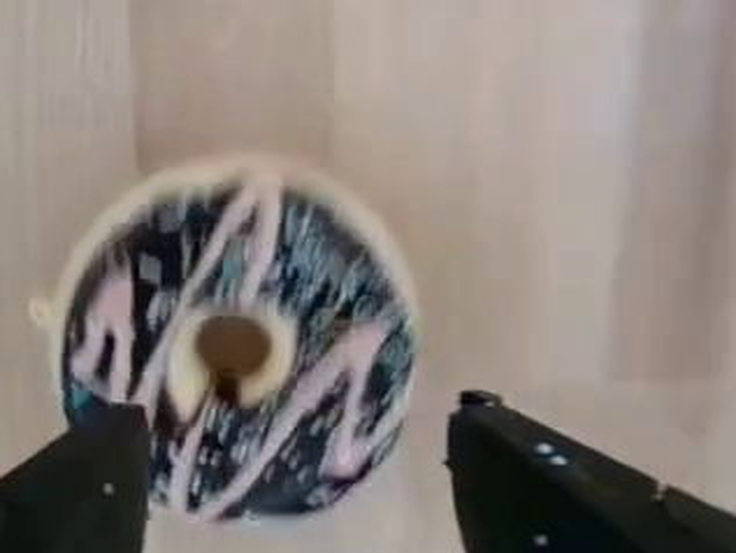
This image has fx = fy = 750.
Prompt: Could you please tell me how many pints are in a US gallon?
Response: Eight US pints.

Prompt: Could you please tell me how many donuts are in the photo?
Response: There is one donut in the photo.

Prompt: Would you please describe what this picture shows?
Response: A donut-shaped item with dark, shiny icing and pale pink zigzag stripes sits on a light wood-grain surface, with two dark gripper fingers reaching in from the bottom of the view.

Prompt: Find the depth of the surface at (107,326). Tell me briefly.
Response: The depth is 14.5 cm.

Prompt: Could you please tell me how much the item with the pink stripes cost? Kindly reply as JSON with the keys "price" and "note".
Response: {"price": null, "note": "The price can't be told from the photo."}

